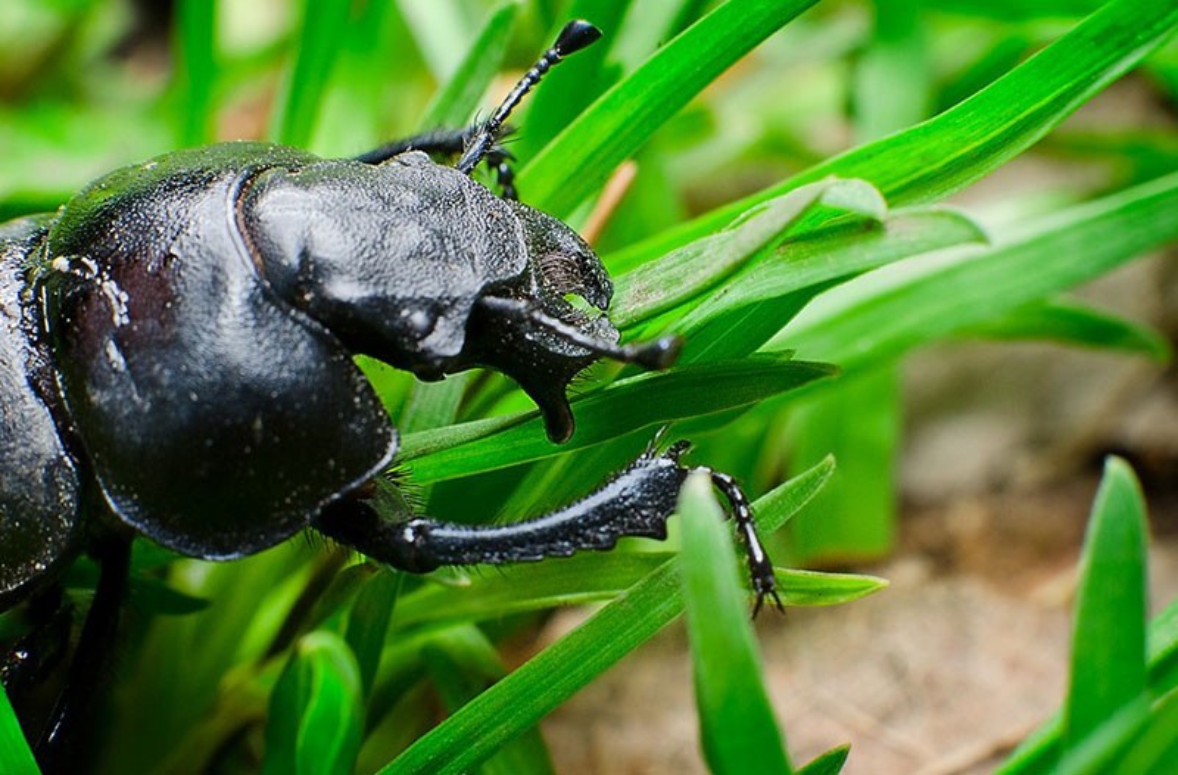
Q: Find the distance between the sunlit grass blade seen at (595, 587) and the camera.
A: About 51 mm.
